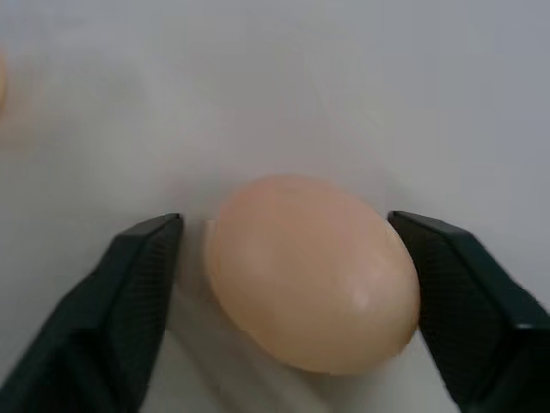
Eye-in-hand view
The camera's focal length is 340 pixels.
Q: Estimate depth: the smooth tan-orange loose egg located at 314,271. A rough figure will do. Don't use digits.
A: sixty-six millimetres
Q: What distance is the point at 327,201 from the camera at? A rough figure will do. Don't use digits.
A: seventy-seven millimetres
Q: Say the depth of the point at 200,374. A rough figure will do. Don't use digits.
A: seventy-seven millimetres
Q: Let me know the depth of the point at 207,385. A rough figure will do. Don't use digits.
A: seventy-seven millimetres
Q: What depth would a depth sensor at the camera report for the point at 292,238? A rough figure will do. Don't use digits.
A: seventy millimetres
Q: For this image, determine the depth of the point at 302,238. A rough figure will do. Don't use digits.
A: seventy millimetres
